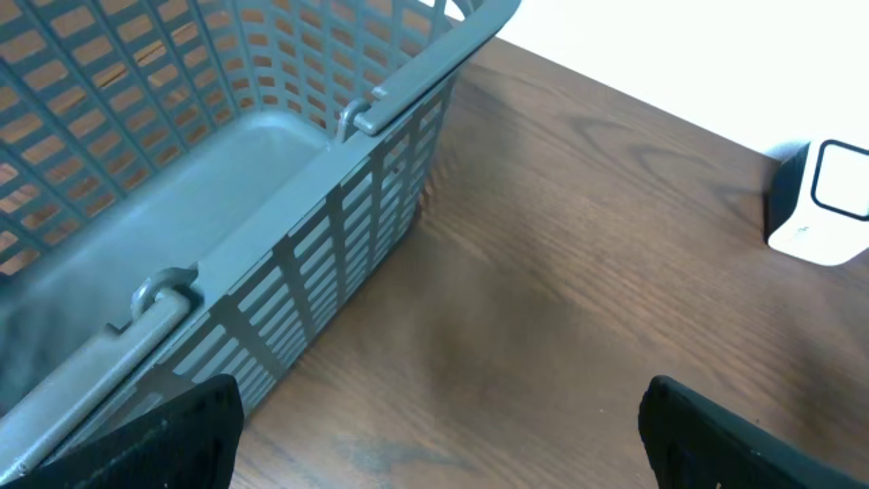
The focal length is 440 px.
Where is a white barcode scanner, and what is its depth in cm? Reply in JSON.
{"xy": [819, 192], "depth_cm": 47.7}
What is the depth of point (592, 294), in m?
0.466
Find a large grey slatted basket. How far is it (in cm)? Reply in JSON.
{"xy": [239, 235], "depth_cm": 16.0}
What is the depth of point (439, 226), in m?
0.488
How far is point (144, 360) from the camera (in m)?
0.136
